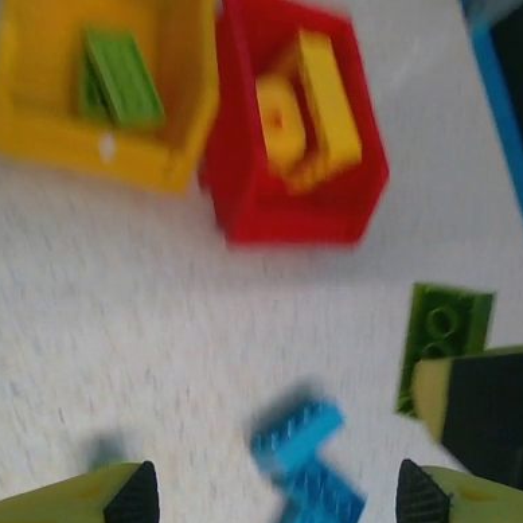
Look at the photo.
Operator question: is the green brick at (x=118, y=75) to the gripper's left in this view?
yes
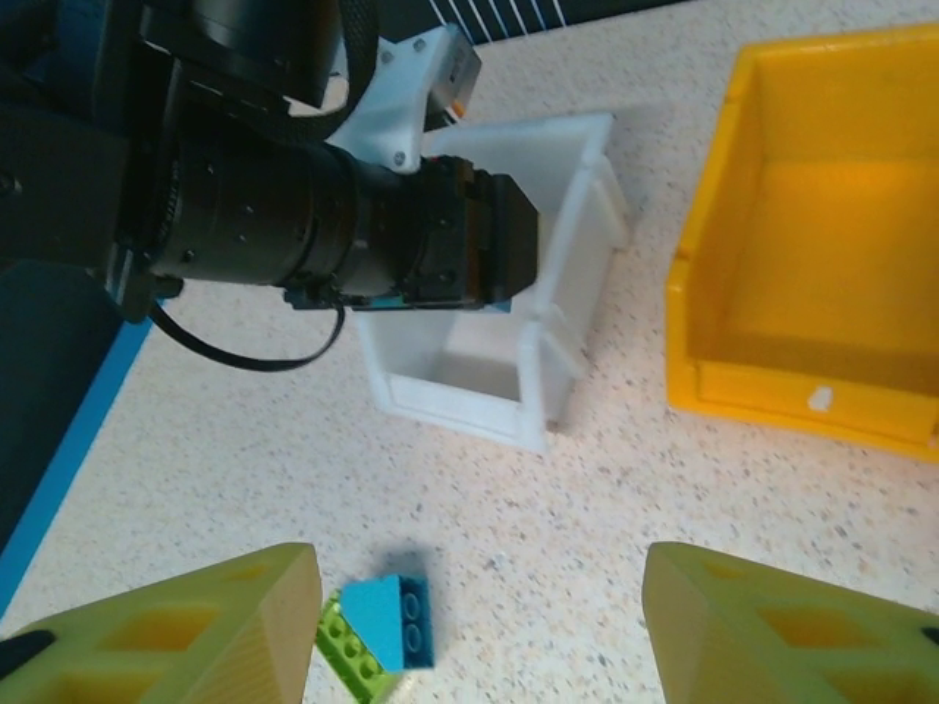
Operator question: is the green lego at (x=341, y=649) to the gripper's left in this view?
yes
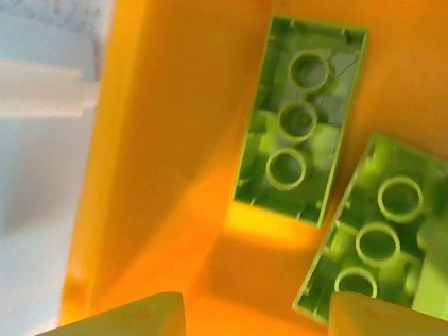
Operator question: is the yellow-orange rectangular plastic bin at (x=165, y=111) to the gripper's left in this view?
yes
